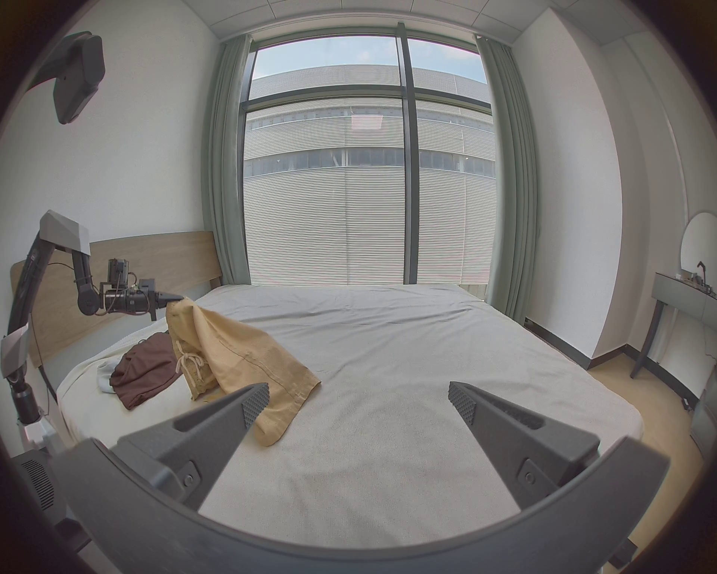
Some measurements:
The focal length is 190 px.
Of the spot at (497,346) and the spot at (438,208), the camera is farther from the spot at (438,208).
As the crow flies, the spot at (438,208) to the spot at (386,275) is 0.68 m.
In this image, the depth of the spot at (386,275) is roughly 1.61 m.
